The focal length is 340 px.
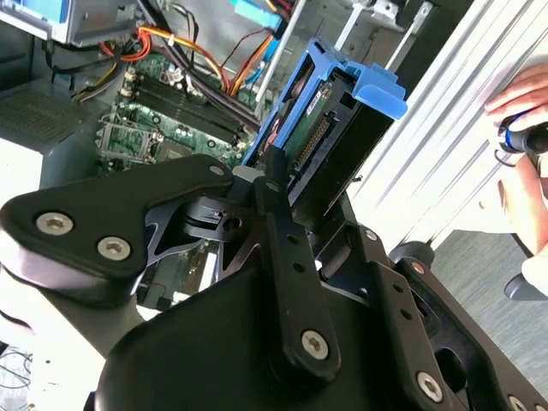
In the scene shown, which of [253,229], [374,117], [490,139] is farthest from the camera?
[490,139]

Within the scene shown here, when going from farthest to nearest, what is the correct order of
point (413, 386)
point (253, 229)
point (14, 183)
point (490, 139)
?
point (490, 139), point (14, 183), point (253, 229), point (413, 386)

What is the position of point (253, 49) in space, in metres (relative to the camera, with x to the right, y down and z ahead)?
(-0.024, -0.182, 0.398)

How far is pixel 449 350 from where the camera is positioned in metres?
0.098

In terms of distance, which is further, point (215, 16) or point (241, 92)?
point (215, 16)

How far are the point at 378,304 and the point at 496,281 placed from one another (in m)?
2.051

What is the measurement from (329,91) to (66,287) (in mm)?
109

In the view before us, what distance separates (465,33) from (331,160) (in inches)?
14.71

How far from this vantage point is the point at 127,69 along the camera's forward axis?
394 mm

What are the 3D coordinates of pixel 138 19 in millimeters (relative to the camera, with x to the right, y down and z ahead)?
(-147, -201, 365)

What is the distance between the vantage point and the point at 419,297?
0.351ft

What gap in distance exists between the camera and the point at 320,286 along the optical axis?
0.262ft

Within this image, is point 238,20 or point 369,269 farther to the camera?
point 238,20

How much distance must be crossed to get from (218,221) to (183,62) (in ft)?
0.904

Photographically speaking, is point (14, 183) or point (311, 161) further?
point (14, 183)

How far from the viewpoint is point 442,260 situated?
1676 mm

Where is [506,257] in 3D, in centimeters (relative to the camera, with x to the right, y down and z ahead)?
(115.7, 26.6, 166.2)

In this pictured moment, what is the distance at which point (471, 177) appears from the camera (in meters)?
0.485

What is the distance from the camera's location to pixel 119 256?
6.8 cm

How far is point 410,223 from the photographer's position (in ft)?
1.738

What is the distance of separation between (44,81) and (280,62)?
0.942 feet

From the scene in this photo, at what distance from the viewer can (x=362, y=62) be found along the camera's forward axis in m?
0.396

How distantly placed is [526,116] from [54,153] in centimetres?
51.7
